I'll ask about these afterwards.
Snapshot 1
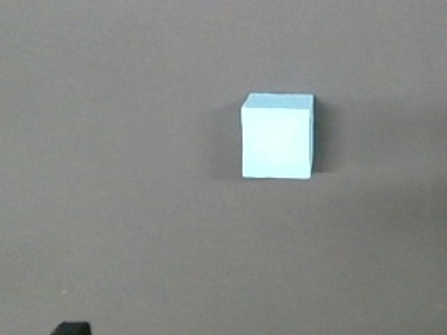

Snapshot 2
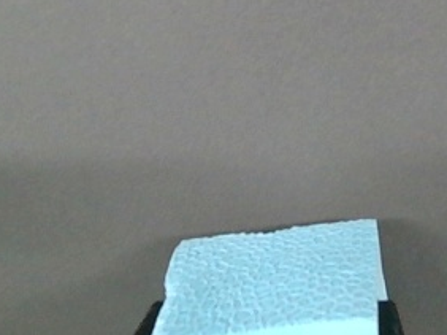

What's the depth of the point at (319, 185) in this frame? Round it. 19 cm
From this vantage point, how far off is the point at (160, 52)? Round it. 19 cm
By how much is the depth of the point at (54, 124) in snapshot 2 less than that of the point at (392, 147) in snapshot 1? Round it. 37 cm
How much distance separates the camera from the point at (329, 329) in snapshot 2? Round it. 13 cm
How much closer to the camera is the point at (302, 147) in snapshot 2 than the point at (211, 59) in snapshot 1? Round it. 39 cm
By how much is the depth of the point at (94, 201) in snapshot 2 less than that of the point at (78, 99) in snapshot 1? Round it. 41 cm
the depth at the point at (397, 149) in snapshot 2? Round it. 18 cm
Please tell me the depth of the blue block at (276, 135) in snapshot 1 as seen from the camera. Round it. 52 cm
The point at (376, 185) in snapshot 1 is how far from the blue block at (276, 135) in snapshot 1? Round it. 13 cm
